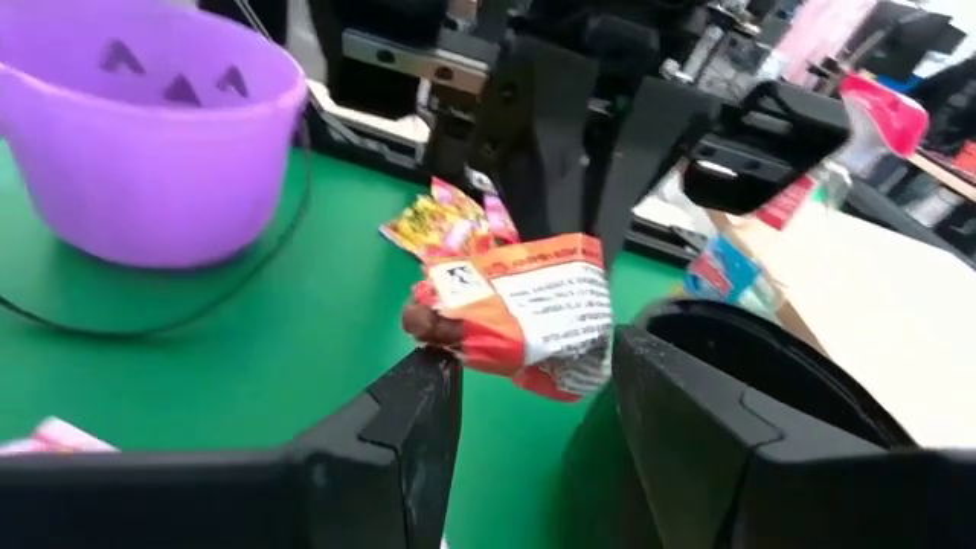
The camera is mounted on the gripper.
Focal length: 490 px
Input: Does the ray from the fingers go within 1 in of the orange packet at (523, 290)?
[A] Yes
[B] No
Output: A
